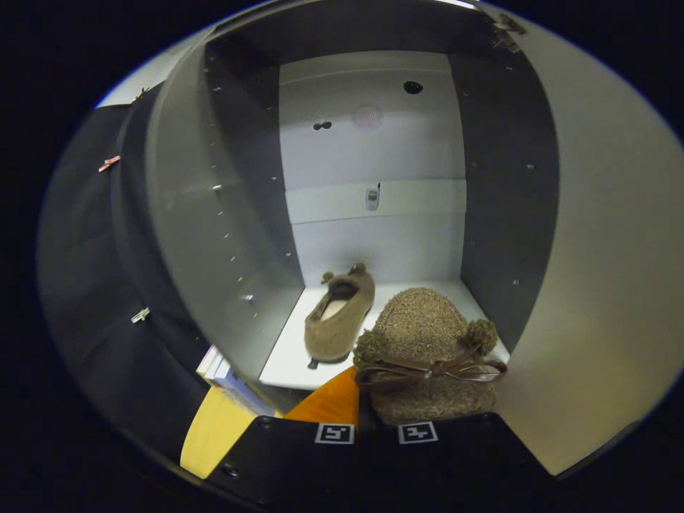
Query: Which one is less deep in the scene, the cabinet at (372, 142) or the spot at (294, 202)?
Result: the cabinet at (372, 142)
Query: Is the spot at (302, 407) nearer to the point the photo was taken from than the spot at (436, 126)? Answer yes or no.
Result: yes
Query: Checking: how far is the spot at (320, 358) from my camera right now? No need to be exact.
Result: ~273 millimeters
